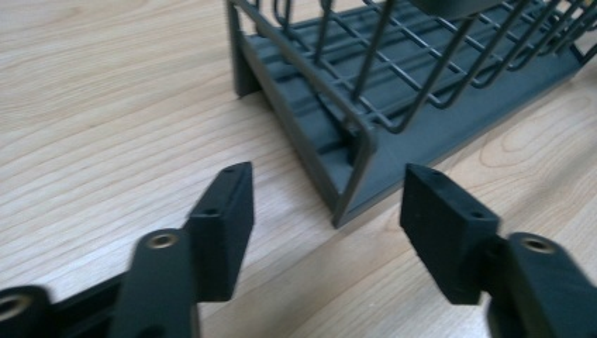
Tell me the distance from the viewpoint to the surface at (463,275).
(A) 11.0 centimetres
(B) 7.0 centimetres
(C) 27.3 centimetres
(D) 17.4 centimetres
B
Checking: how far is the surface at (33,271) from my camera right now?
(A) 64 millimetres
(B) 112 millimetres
B
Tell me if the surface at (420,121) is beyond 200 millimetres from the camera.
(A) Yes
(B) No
B
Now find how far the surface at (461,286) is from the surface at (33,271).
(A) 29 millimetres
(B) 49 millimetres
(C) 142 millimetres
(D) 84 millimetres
C
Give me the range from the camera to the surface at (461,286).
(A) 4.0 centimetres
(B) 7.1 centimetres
B
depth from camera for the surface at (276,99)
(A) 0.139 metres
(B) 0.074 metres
A
